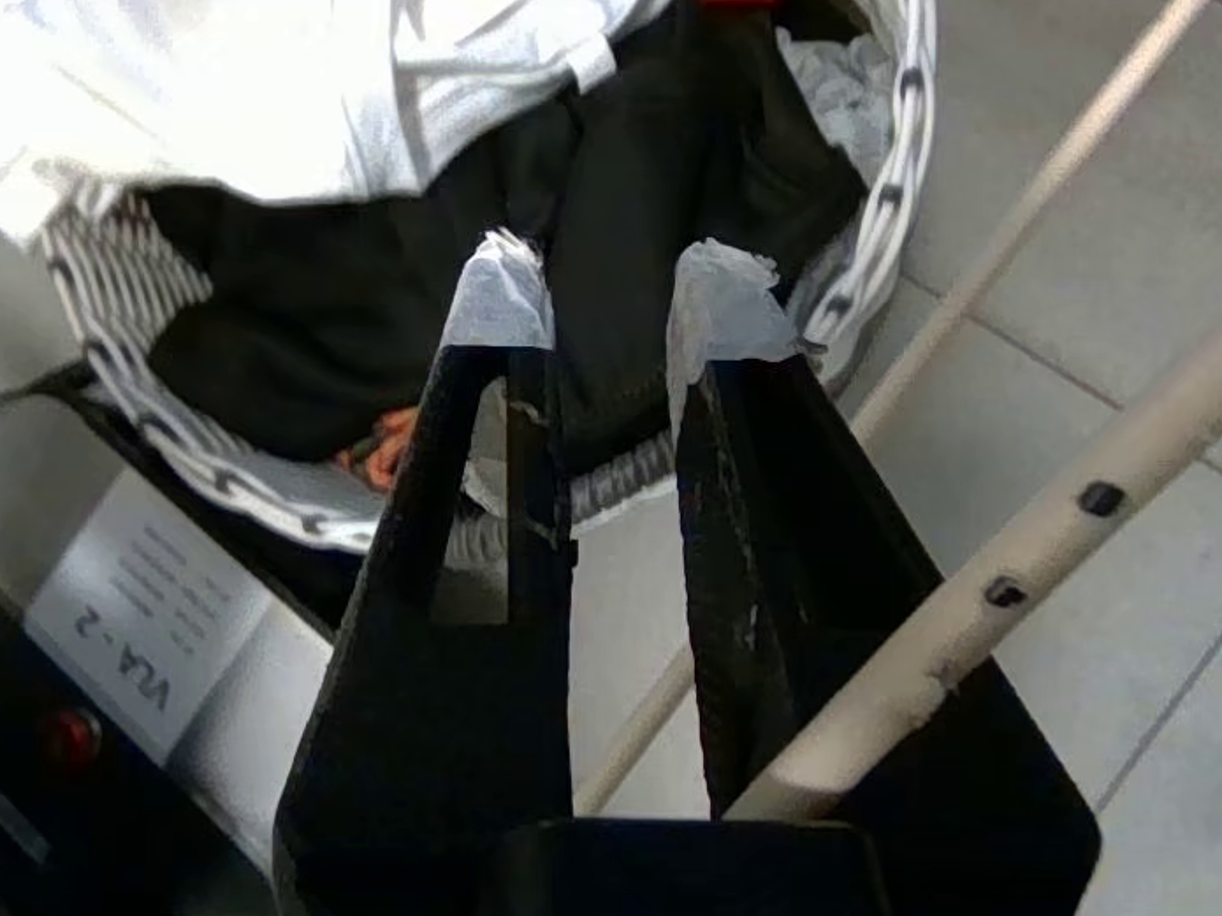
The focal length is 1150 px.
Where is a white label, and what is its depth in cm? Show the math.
Location: (152, 633)
Opposite edges: (82, 686), (211, 543)
Size in pixels = √((211 - 82)² + (686 - 543)²) = 193 px
Actual size ≈ 9.4 cm
Depth = focal length · actual size / size in pixels = 1150 · 9.4 / 193 = 56.0 cm
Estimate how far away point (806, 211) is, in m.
0.40
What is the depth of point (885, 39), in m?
0.46
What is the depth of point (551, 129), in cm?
43.7
